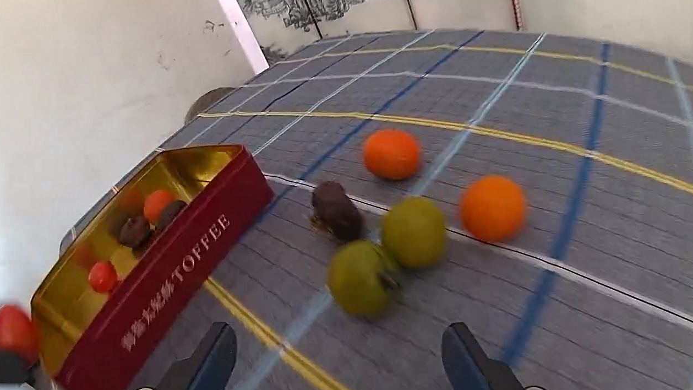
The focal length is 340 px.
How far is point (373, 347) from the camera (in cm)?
15.9
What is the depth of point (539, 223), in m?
0.171
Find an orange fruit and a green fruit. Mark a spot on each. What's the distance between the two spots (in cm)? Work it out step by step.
Orange fruit: at (494, 202), depth ≈ 16.0 cm
Green fruit: at (415, 232), depth ≈ 16.4 cm
Gap across the image ≈ 4.4 cm
Depth gap = 16.4 - 16.0 = 0.4 cm
Total distance = sqrt(gap across the image^2 + depth gap^2) = sqrt(4.4^2 + 0.4^2) = 4.4 cm
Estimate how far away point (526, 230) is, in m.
0.171
